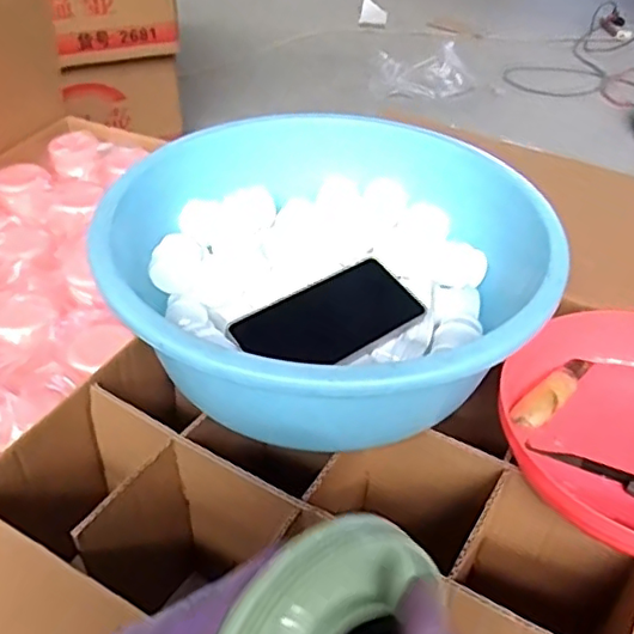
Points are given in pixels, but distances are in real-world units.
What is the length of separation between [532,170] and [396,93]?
45.88 inches

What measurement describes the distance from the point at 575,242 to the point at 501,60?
140.0 centimetres

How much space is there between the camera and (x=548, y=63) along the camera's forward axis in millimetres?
2104

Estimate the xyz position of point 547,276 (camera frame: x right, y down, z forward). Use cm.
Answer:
(16.7, -2.9, 49.2)

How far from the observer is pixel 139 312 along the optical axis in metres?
0.43

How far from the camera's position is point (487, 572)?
60.5cm

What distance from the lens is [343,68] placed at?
1.95 meters

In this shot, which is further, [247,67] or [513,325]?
[247,67]

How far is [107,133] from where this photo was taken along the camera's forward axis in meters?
1.17

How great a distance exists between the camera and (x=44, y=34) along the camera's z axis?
103.4 cm

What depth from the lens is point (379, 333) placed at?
54.8cm

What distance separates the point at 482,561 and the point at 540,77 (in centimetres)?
178.4

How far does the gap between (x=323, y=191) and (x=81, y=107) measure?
2.843 ft

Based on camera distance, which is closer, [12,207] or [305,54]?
[12,207]

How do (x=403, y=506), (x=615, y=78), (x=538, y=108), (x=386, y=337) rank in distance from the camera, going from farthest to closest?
(x=615, y=78), (x=538, y=108), (x=403, y=506), (x=386, y=337)

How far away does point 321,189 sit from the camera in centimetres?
67.7

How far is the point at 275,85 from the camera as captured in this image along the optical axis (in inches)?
75.25

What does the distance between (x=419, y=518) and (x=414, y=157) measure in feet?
1.13

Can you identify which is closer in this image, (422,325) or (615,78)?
(422,325)

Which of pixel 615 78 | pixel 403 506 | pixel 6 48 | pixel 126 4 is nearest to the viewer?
pixel 403 506

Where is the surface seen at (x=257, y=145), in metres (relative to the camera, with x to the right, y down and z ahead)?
(-0.057, -0.165, 0.652)

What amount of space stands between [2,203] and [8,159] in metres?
0.11

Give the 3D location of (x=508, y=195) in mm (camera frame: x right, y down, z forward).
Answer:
(169, -107, 598)
